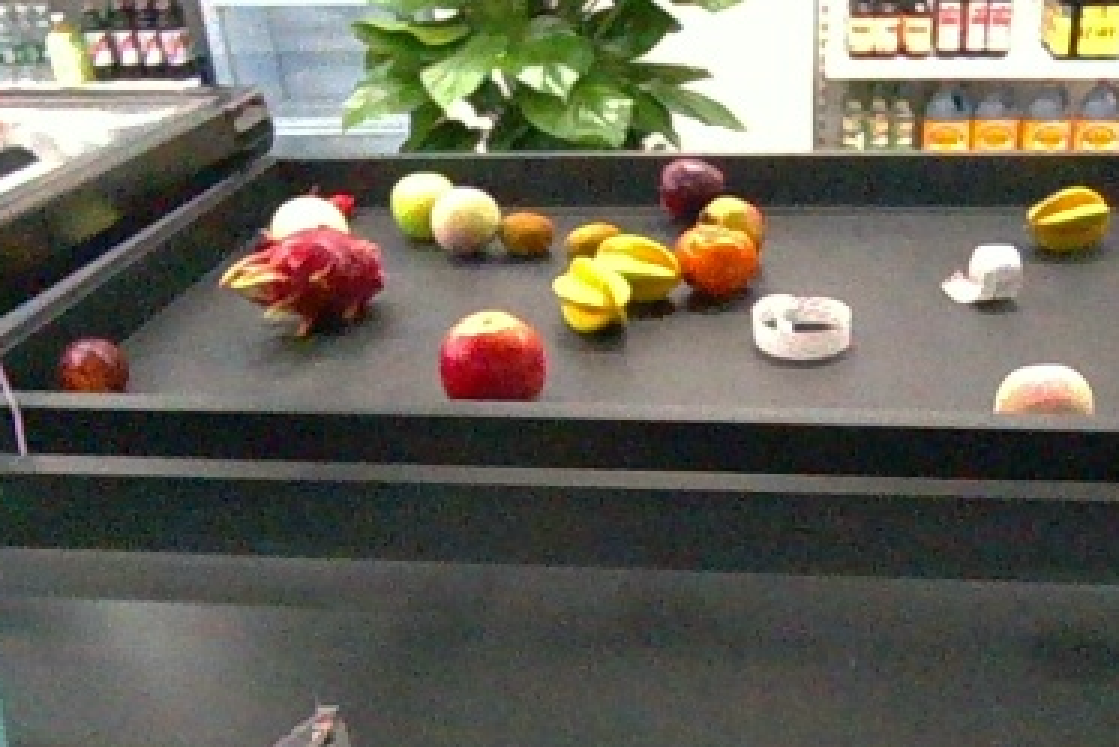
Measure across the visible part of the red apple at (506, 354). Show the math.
Physical span ≈ 8.8 cm
Edge pixels: (442, 354), (544, 354)
Span in pixels = 544 - 442 = 102 px
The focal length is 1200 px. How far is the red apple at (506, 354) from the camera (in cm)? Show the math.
Depth = focal length * physical span / span in pixels = 1200 * 8.8 / 102 = 103.5 cm
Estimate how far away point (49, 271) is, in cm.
120.3
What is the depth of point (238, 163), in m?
1.537
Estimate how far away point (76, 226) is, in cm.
124.0
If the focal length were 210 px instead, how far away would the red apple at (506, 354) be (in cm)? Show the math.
Depth = focal length * physical span / span in pixels = 210 * 8.8 / 102 = 18.1 cm
